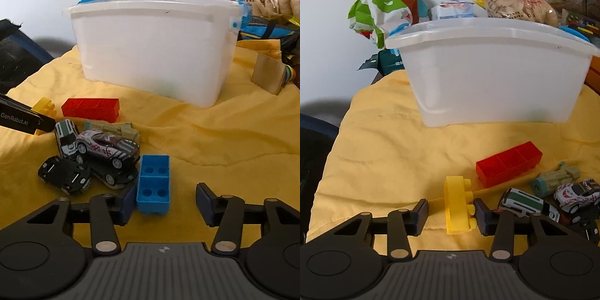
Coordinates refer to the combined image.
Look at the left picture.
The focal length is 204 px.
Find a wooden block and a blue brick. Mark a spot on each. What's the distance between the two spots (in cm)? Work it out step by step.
Wooden block: pixel (269, 74), depth ~ 31.0 cm
Blue brick: pixel (154, 183), depth ~ 13.9 cm
Offset in the image plane ~ 23.4 cm
Depth offset = 31.0 - 13.9 = 17.1 cm
Distance = sqrt(offset in the image plane**2 + depth offset**2) = sqrt(23.4**2 + 17.1**2) = 29.0 cm
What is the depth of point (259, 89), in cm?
32.5
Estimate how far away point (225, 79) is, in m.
0.303
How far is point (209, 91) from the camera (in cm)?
25.8
